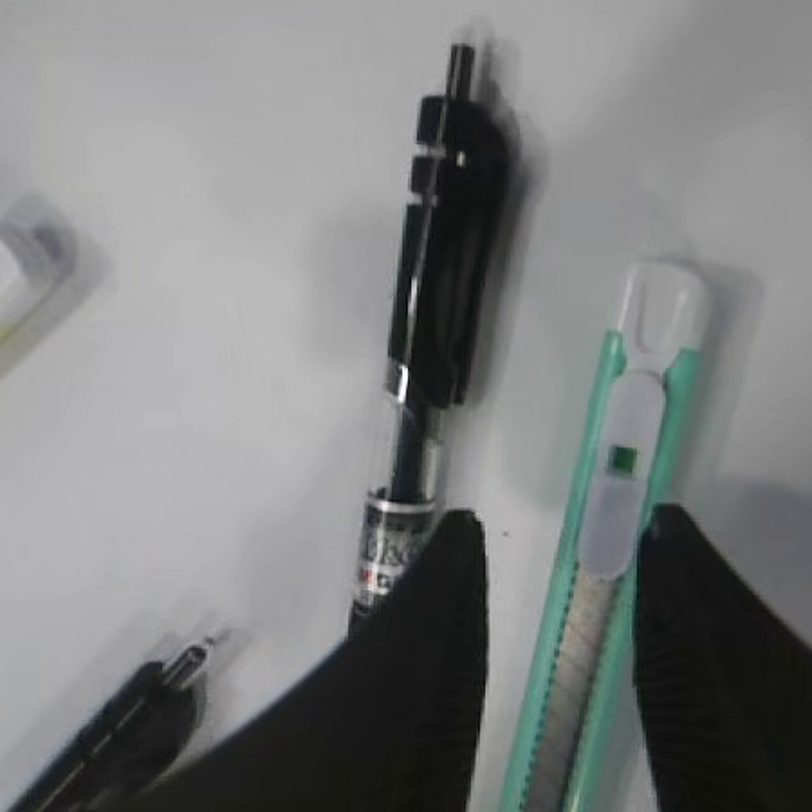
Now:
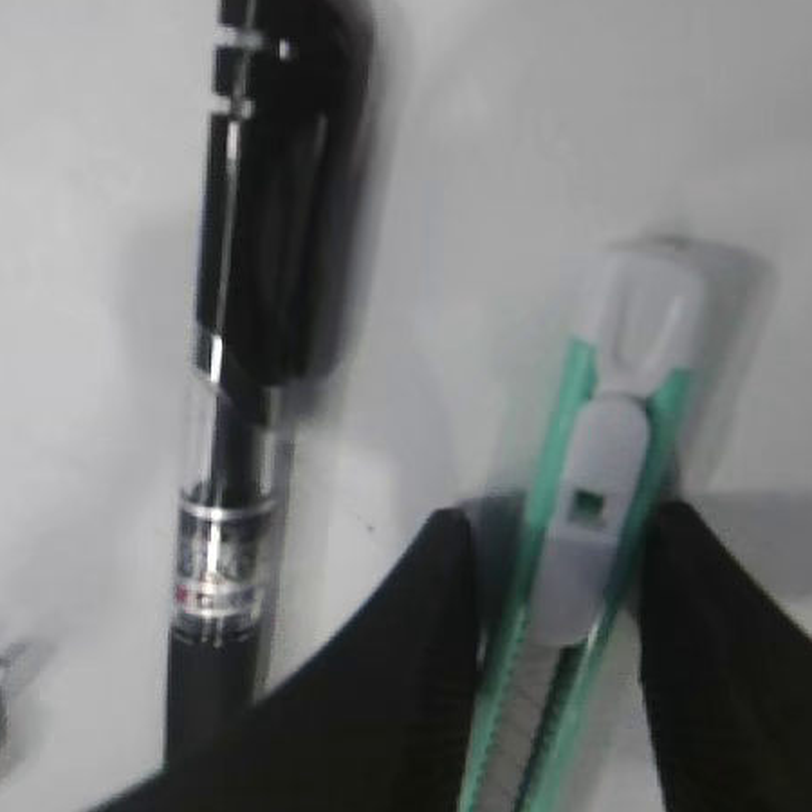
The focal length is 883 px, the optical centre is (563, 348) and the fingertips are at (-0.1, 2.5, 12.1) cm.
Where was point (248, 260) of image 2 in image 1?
[429, 311]
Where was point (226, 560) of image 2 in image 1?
[400, 547]
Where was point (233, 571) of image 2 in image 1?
[405, 555]
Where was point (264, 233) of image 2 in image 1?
[441, 291]
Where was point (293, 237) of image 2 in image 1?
[460, 295]
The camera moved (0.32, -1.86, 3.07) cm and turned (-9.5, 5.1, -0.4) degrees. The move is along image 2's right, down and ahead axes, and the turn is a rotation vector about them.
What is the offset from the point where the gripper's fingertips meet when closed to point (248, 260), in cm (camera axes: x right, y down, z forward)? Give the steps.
In image 1: (429, 311)
Lens distortion: small
With the camera's turn undone = (429, 311) rotated by (9.5, -5.1, 0.4) degrees = (344, 159)
Shift in y = 159 − 260 = -101 px
Pixels from centre = 159 − 348 = -189 px
Depth = (focal length × move down − pixels from centre × move ahead) ÷ shift = (883 × (-1.86) − (-189) × 3.07) ÷ (-101) = (-1642.38 − (-580.23)) ÷ (-101) = -1062.15 ÷ (-101) = 10.5 cm
Right of the camera = (x − centre x) × depth ÷ focal length = (248 − 563) × 10.5 ÷ 883 = -3.7 cm
Down from the camera = (y − centre y) × depth ÷ focal length = (260 − 348) × 10.5 ÷ 883 = -1.0 cm
From the fingertips = (right, down, depth) − fingertips = (-3.7, -1.0, 10.5) − (-0.1, 2.5, 12.1) = (-3.6, -3.5, -1.6) cm
Between the fingers? no
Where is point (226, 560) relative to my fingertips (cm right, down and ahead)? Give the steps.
In image 1: (400, 547)
Lens distortion: small
With the camera's turn undone = (400, 547) rotated by (9.5, -5.1, 0.4) degrees = (321, 398)
Shift in y = 398 − 560 = -162 px
Pixels from centre = 398 − 348 = 50 px
Depth = (focal length × move down − pixels from centre × move ahead) ÷ shift = (883 × (-1.86) − 50 × 3.07) ÷ (-162) = (-1642.38 − 153.5) ÷ (-162) = -1795.88 ÷ (-162) = 11.1 cm
Right of the camera = (x − centre x) × depth ÷ focal length = (226 − 563) × 11.1 ÷ 883 = -4.2 cm
Down from the camera = (y − centre y) × depth ÷ focal length = (560 − 348) × 11.1 ÷ 883 = 2.7 cm
From the fingertips = (right, down, depth) − fingertips = (-4.2, 2.7, 11.1) − (-0.1, 2.5, 12.1) = (-4.1, 0.2, -1.0) cm
Between the fingers? maybe
